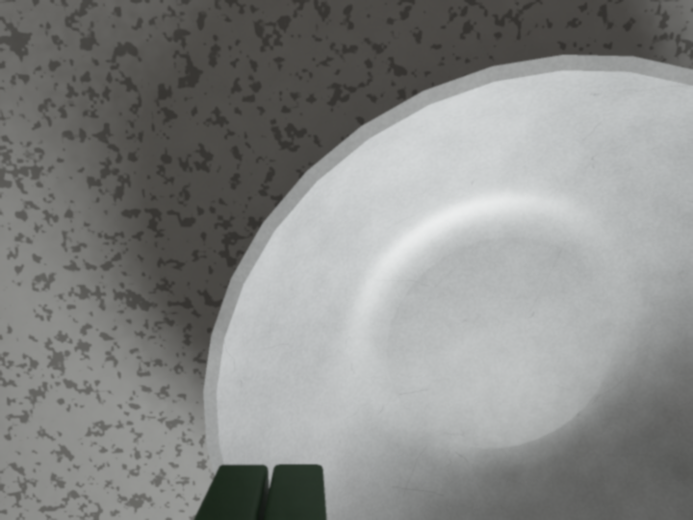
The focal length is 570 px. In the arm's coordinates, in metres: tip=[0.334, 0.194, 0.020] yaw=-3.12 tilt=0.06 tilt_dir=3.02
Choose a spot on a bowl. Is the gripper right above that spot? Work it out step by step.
Bowl: pixel (479, 304)
Going straight down, the gripper lands at: (285, 370)
Gap right in the image: about 0.056 m
Gap up in the image: about 0.012 m
Image right, in the arm's axes = (cos(yaw), sin(yaw)) = (cos(-3.12), sin(-3.12)) = (-1.000, -0.022)
Image up, in the arm's axes = (-sin(yaw), cos(yaw)) = (0.022, -1.000)
Move = gap right * image right + gap up * image up = 0.056 * (-1.000, -0.022) + 0.012 * (0.022, -1.000) = (-0.056, -0.013) m
Goal = tip + move = (0.334, 0.194) + (-0.056, -0.013) = (0.278, 0.181) m
Length of the move = sqrt((-0.056)^2 + (-0.013)^2) = 0.057 m
Lined up (within 0.02 m)? 0.057 >= 0.02, so no
